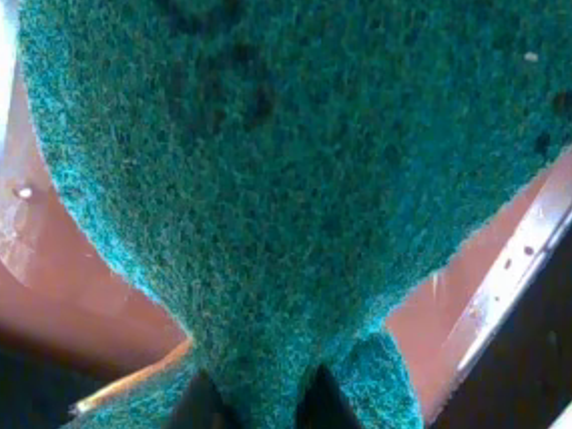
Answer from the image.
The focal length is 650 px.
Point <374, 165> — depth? Around 74 millimetres
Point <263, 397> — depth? Around 82 millimetres
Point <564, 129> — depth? Around 72 millimetres
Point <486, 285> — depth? Around 203 millimetres
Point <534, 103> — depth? Around 71 millimetres
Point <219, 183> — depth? Around 76 millimetres
